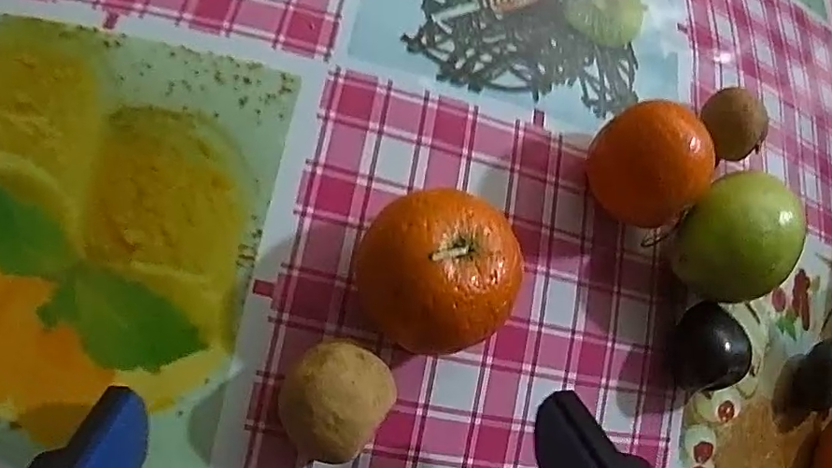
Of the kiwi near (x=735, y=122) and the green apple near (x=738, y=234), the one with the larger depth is the kiwi.
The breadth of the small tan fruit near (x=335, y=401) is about 0.022m.
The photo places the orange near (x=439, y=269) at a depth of 0.112m.
